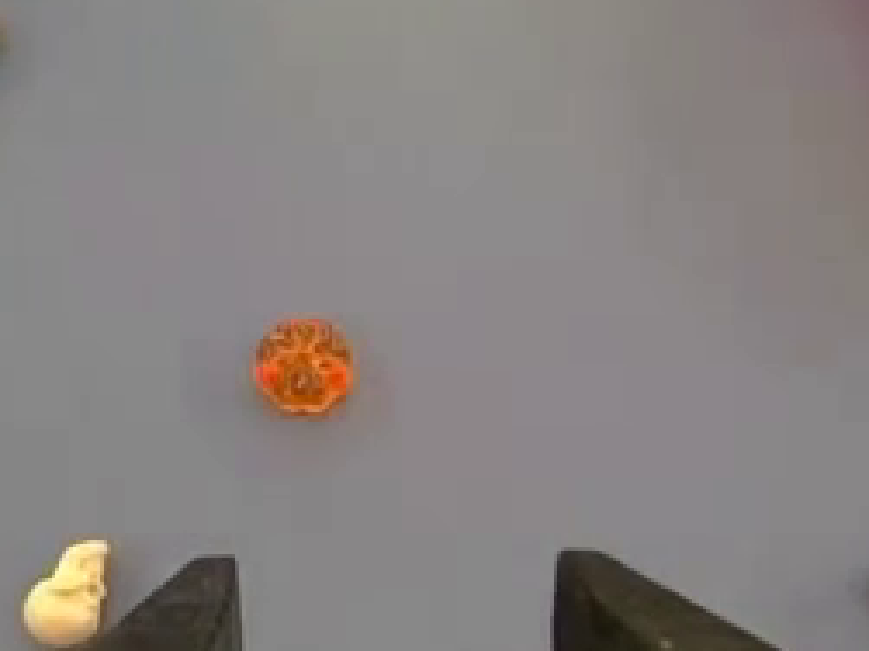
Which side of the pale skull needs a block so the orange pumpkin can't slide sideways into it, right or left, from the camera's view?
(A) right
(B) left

A

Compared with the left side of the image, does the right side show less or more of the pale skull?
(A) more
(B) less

B

